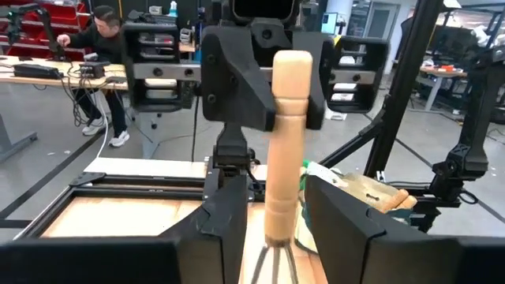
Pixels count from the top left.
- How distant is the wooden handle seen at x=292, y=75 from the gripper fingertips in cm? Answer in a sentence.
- The gap from the gripper tips to the wooden handle seen at x=292, y=75 is around 4.9 centimetres.
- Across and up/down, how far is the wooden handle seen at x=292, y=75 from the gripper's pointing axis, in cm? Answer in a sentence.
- The alignment correction needed for the wooden handle seen at x=292, y=75 in the end effector's frame is 0.6 centimetres right and 4.6 centimetres up.
